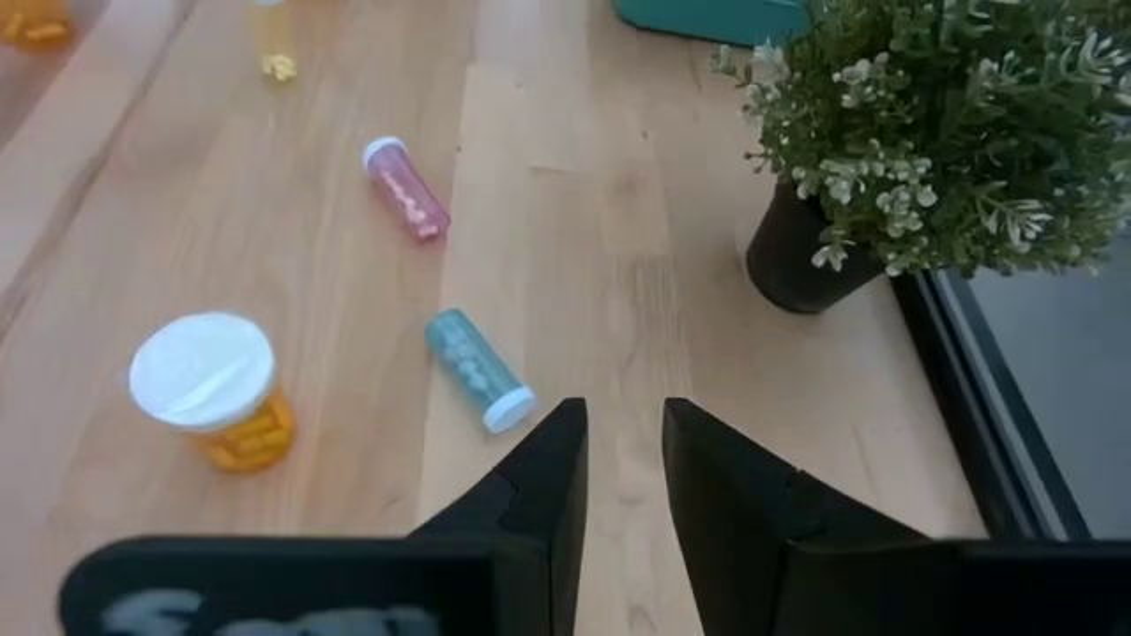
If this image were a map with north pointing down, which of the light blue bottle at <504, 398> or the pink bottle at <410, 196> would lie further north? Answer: the light blue bottle
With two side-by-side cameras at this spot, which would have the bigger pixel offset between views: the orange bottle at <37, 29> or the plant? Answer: the plant
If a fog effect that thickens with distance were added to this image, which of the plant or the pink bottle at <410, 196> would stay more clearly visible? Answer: the plant
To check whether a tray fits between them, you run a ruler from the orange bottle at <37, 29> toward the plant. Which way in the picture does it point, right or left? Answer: right
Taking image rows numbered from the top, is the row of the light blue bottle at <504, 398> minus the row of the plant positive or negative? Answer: positive
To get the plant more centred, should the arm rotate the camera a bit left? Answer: no
